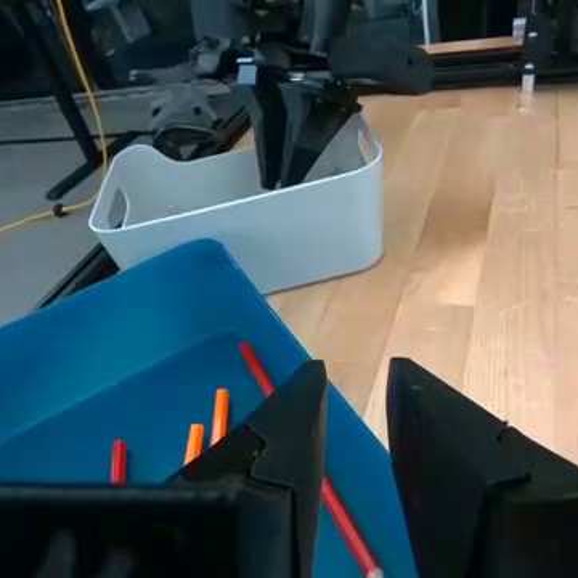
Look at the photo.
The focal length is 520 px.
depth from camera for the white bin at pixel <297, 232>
33.5 cm.
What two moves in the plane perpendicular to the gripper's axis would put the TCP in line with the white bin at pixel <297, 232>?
Left 2.0 cm and down 2.1 cm.
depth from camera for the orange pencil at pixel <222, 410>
28.7 cm.
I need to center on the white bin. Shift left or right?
Left.
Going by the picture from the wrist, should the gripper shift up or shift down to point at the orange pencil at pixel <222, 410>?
Down.
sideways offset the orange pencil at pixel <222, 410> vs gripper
Left 6.0 cm.
